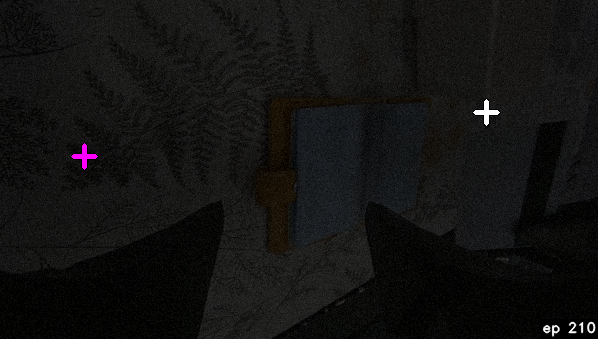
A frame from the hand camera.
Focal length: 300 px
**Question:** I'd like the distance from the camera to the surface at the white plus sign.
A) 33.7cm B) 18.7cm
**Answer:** A

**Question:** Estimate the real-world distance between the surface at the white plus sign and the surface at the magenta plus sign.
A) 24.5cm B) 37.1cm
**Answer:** B

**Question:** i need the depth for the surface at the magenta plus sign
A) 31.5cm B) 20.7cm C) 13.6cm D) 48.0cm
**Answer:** C

